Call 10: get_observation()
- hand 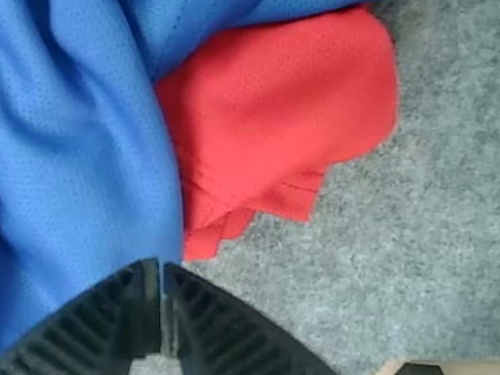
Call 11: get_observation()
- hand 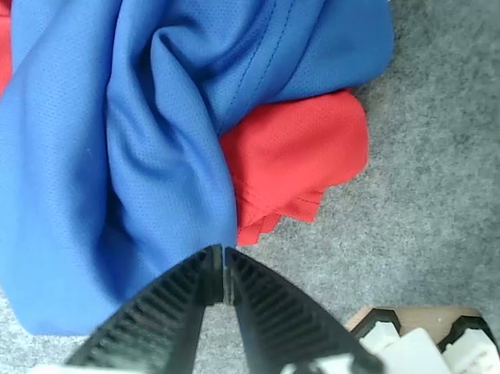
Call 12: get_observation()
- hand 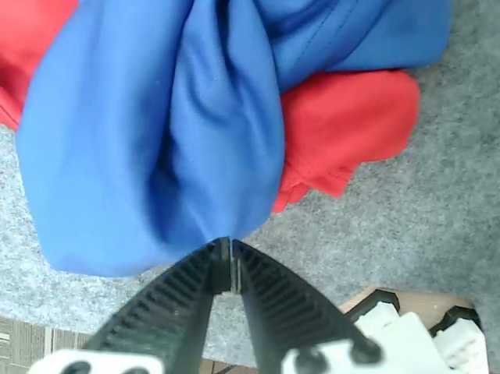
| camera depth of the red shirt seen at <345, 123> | 0.156 m |
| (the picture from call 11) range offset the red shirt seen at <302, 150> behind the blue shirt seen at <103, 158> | 0.023 m |
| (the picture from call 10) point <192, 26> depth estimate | 0.149 m |
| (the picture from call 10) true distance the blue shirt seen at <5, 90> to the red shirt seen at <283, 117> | 0.070 m |
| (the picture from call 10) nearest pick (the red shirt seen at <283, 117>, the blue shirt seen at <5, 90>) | The blue shirt |
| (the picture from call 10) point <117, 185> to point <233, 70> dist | 0.043 m |
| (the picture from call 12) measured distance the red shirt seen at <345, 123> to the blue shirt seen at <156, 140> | 0.081 m |
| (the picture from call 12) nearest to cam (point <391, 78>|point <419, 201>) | Point <391, 78> |
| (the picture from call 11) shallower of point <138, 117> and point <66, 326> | Point <138, 117> |
